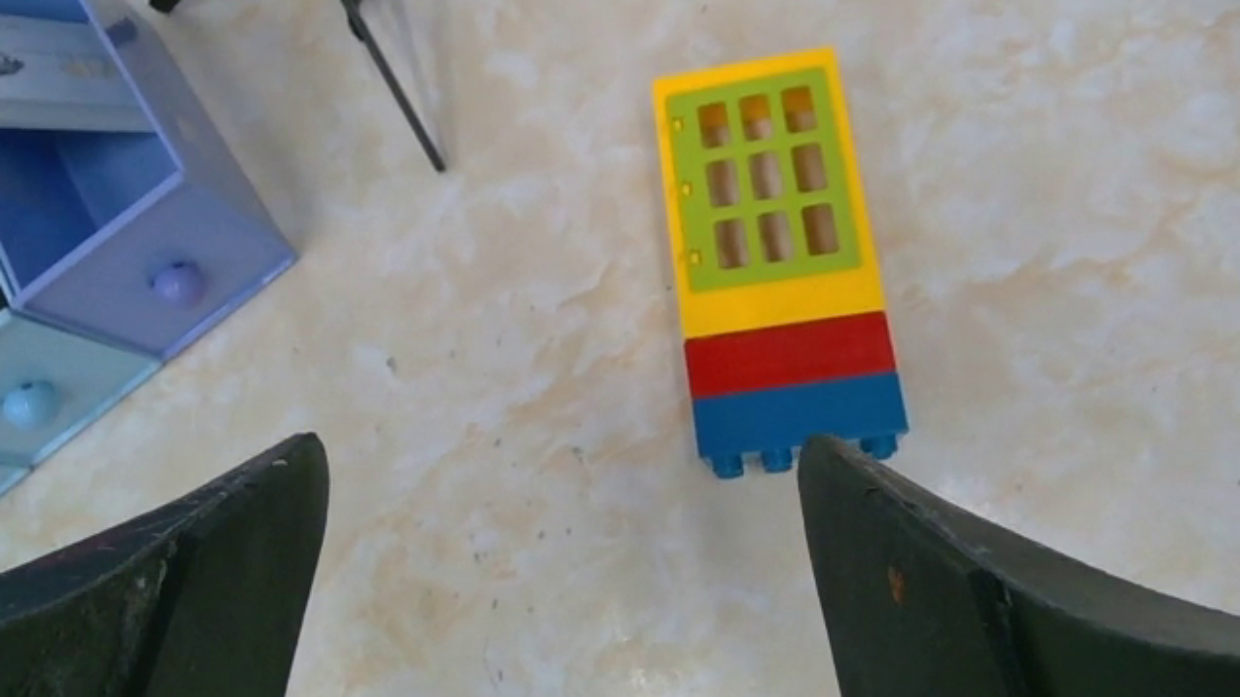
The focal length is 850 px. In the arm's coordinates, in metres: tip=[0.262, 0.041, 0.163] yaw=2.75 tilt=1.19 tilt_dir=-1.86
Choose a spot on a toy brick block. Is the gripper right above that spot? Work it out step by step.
Toy brick block: pixel (779, 259)
Spot straight below the gripper: (686, 525)
Error right in the picture ≈ 0.039 m
Error up in the picture ≈ 0.082 m
Picture right, in the arm's axes = (cos(yaw), sin(yaw)) = (cos(2.75), sin(2.75)) = (-0.924, 0.382)
Picture up, in the arm's axes = (-sin(yaw), cos(yaw)) = (-0.382, -0.924)
Move = error right × picture right + error up × picture up = 0.039 × (-0.924, 0.382) + 0.082 × (-0.382, -0.924) = (-0.067, -0.061) m
Goal = tip + move = (0.262, 0.041) + (-0.067, -0.061) = (0.195, -0.020) m
Length of the move = √((-0.067)² + (-0.061)²) = 0.091 m
Lined up (within 0.02 m)? 0.091 ≥ 0.02, so no
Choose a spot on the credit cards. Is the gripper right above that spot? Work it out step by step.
Credit cards: pixel (24, 69)
Spot straight below the gripper: (686, 525)
Error right in the picture ≈ -0.257 m
Error up in the picture ≈ 0.184 m
Picture right, in the arm's axes = (cos(yaw), sin(yaw)) = (cos(2.75), sin(2.75)) = (-0.924, 0.382)
Picture up, in the arm's axes = (-sin(yaw), cos(yaw)) = (-0.382, -0.924)
Move = error right × picture right + error up × picture up = -0.257 × (-0.924, 0.382) + 0.184 × (-0.382, -0.924) = (0.167, -0.268) m
Goal = tip + move = (0.262, 0.041) + (0.167, -0.268) = (0.429, -0.227) m
Length of the move = √(0.167² + (-0.268)²) = 0.316 m
Lined up (within 0.02 m)? 0.316 ≥ 0.02, so no
